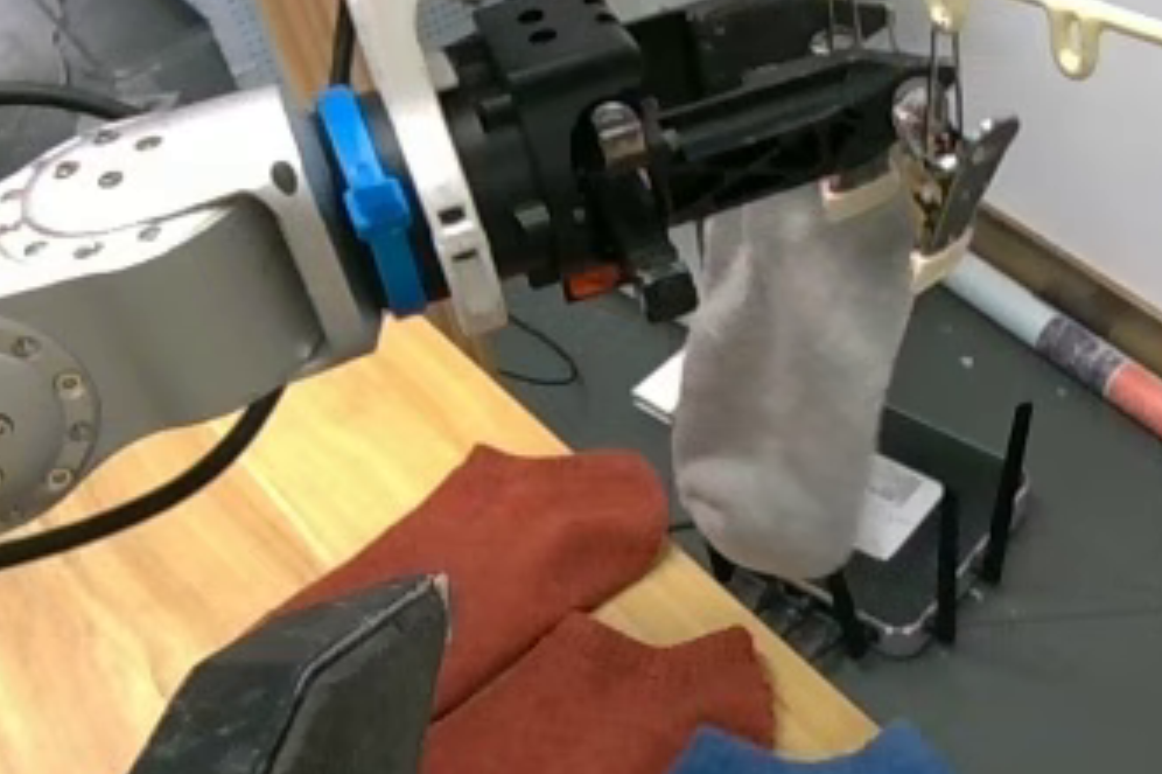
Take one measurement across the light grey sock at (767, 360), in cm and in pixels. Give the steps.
Actual size ≈ 6.2 cm
Endpoints: (685, 344), (888, 385)
Apparent size = sqrt((888 - 685)^2 + (385 - 344)^2) = 207 px
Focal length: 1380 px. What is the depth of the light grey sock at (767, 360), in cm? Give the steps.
Depth = focal length * actual size / apparent size = 1380 * 6.2 / 207 = 41.3 cm
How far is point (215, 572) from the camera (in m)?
0.520
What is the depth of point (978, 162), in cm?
32.2
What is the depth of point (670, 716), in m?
0.442
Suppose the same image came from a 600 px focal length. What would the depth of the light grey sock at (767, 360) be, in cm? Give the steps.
Depth = focal length * actual size / apparent size = 600 * 6.2 / 207 = 18.0 cm
